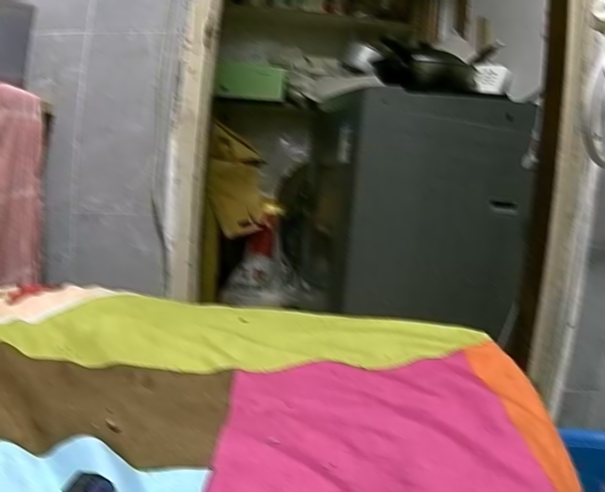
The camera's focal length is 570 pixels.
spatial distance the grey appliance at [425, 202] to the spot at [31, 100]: 92 centimeters.
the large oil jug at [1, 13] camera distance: 67 centimeters.
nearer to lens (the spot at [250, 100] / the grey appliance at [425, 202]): The grey appliance at [425, 202].
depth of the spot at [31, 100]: 73 centimeters.
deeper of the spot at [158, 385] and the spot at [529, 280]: The spot at [529, 280].
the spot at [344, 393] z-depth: 35 centimeters.
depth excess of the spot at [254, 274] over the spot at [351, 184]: 52 centimeters.
